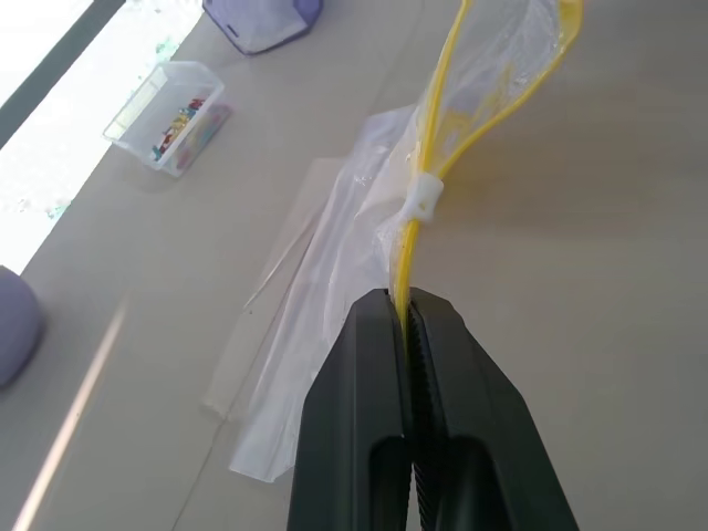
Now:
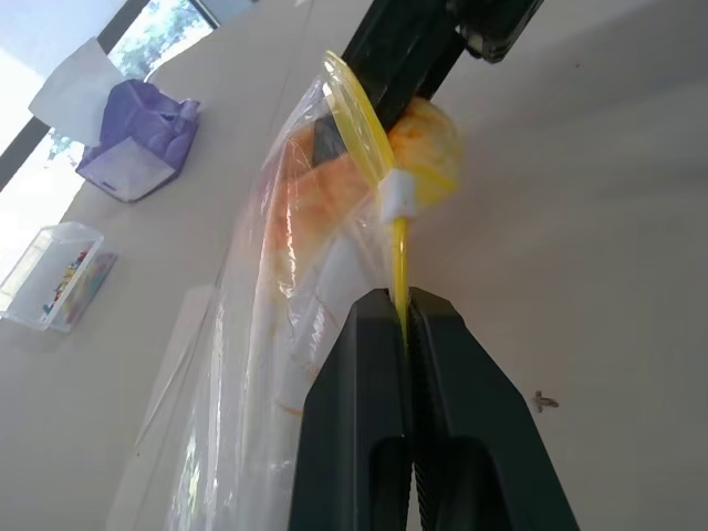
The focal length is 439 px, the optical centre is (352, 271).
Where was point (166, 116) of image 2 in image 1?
out of view
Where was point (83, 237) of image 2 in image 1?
[201, 81]
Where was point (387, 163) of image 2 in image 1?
moved
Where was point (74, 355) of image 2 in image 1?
[183, 202]
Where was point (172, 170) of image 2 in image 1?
[303, 25]
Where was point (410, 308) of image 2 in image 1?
on the gripper
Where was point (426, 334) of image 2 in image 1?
on the gripper
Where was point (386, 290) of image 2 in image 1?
on the gripper
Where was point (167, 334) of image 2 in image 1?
[288, 201]
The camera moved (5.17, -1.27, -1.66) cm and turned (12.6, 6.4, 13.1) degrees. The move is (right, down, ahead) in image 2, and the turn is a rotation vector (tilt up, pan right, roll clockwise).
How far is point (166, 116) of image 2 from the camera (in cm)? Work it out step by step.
In image 1: out of view, so can't triangulate
Depth by eye ≈ 44.5 cm
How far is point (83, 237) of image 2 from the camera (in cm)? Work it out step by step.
In image 1: (201, 81)
Lens distortion: small
With the camera's turn undone = (201, 81) rotated by (-12.6, -6.4, -13.1) degrees = (126, 223)
Parallax in x = 126 − 83 = 43 px
Pixels from centre = 126 − 352 = -226 px
Depth = (focal length × move right − pixels from centre × move ahead) / parallax = (439 × 5.17 − (-226) × (-1.66)) / 43 = (2269.63 − 375.16) / 43 = 1894.47 / 43 = 44.1 cm
